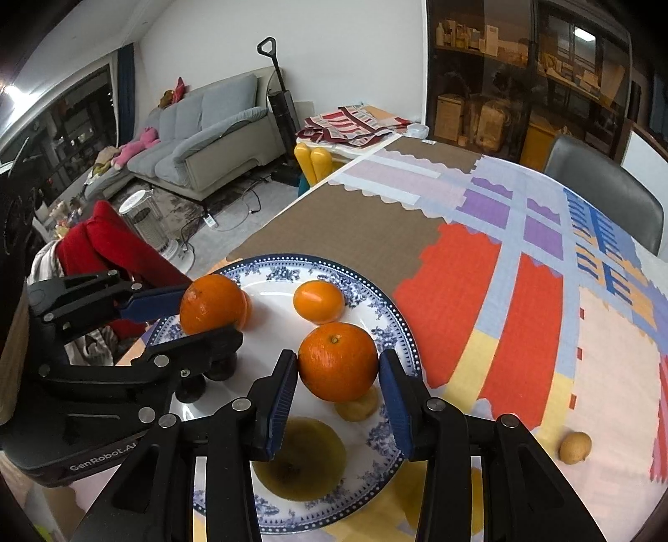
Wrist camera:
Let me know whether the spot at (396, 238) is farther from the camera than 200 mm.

Yes

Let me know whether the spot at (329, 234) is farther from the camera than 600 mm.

No

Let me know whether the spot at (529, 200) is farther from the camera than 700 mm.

No

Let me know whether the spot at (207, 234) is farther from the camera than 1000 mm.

Yes

